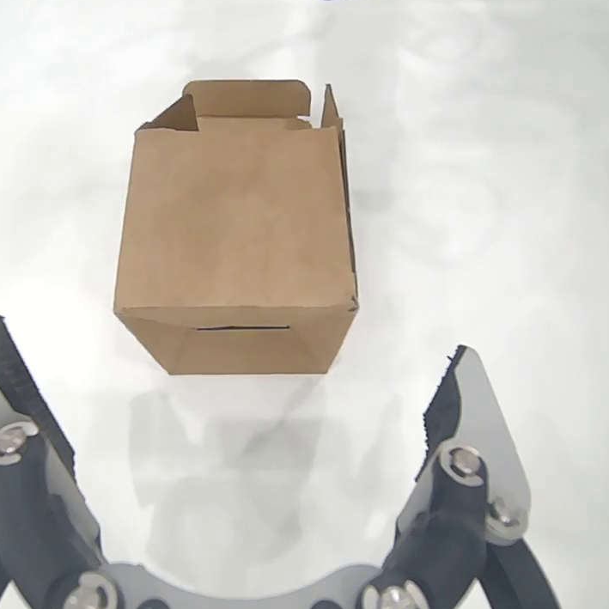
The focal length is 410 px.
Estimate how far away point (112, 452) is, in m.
0.194
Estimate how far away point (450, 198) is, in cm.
24.3
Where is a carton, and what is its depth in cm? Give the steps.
Pixel: (238, 231)
Endpoints: (123, 227), (350, 227)
Size in pixels = 350 − 123 = 227 px
Actual size ≈ 8.0 cm
Depth = focal length × actual size ÷ size in pixels = 410 × 8.0 ÷ 227 = 14.4 cm
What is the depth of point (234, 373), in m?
0.204
